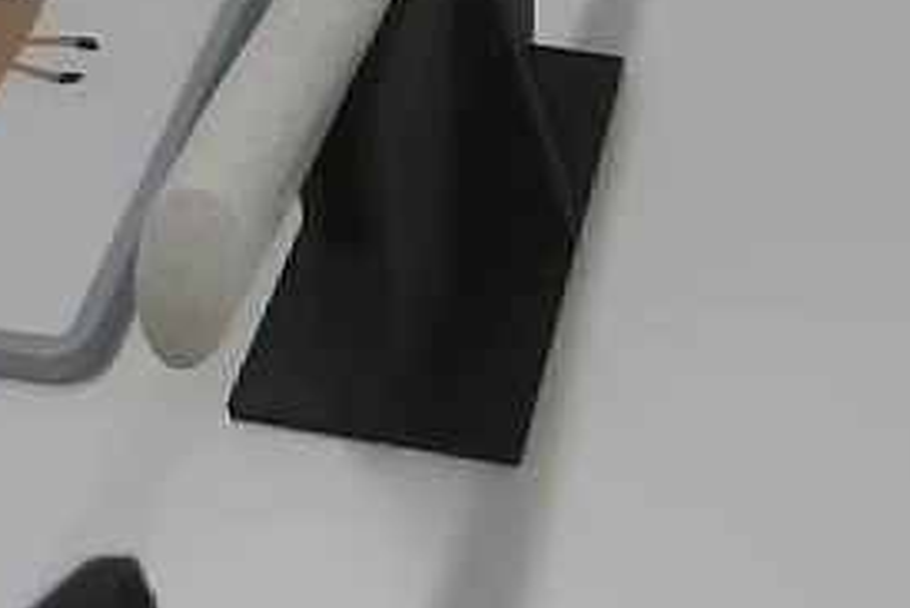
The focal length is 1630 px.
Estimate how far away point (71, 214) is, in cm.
46.1
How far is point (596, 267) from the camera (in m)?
0.459
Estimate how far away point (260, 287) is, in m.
0.453
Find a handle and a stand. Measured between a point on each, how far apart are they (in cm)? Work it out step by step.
Handle: at (267, 104), depth ≈ 28.6 cm
Stand: at (443, 240), depth ≈ 41.8 cm
Gap in the image plane ≈ 2.4 cm
Depth gap = 41.8 − 28.6 = 13.2 cm
Straight-line distance = √(gap in the image plane² + depth gap²) = √(2.4² + 13.2²) = 13.4 cm
